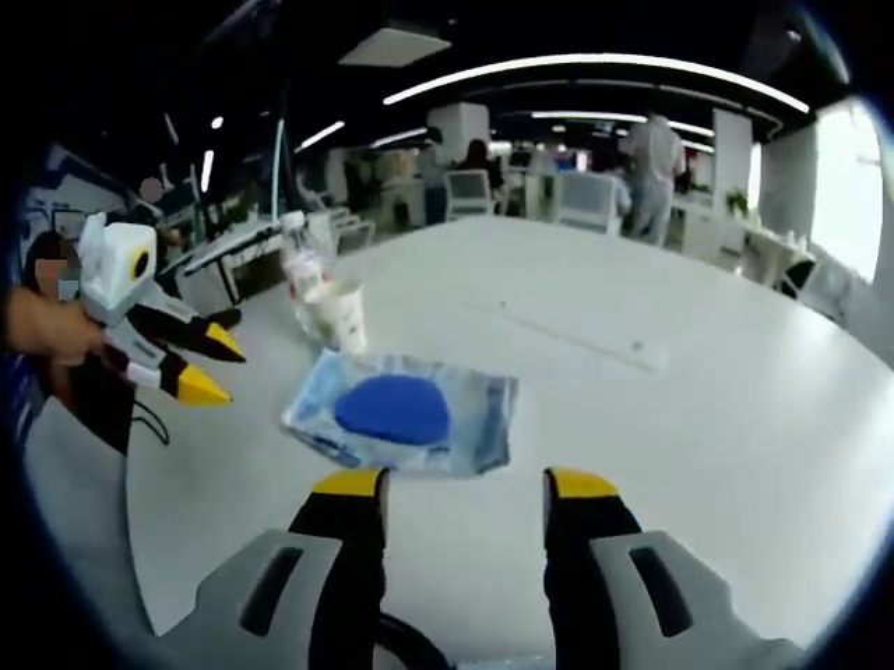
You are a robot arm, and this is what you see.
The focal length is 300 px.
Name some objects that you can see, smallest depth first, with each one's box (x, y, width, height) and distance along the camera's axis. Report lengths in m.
- blue and white packet: [282, 349, 236, 128], 0.253 m
- paper cup: [305, 279, 62, 76], 0.298 m
- plastic bottle: [281, 211, 47, 124], 0.328 m
- white office chair: [553, 172, 69, 64], 1.575 m
- white office chair: [307, 208, 67, 52], 1.826 m
- white office chair: [296, 177, 80, 78], 2.233 m
- white office chair: [444, 170, 50, 51], 2.517 m

